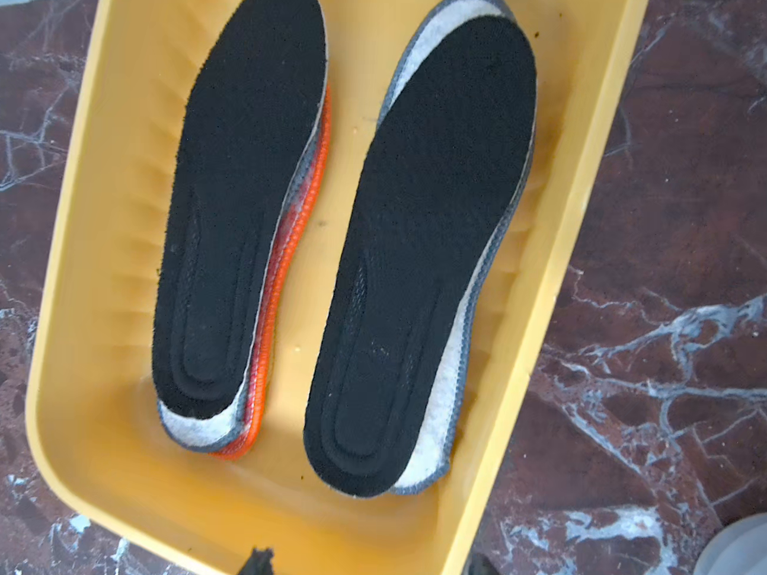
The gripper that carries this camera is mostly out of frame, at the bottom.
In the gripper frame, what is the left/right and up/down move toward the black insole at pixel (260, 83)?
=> 60 mm to the left; 108 mm up
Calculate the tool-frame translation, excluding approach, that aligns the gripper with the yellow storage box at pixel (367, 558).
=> 1 mm to the right; 123 mm down
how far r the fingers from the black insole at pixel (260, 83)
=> about 232 mm
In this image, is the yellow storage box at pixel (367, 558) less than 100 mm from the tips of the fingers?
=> no
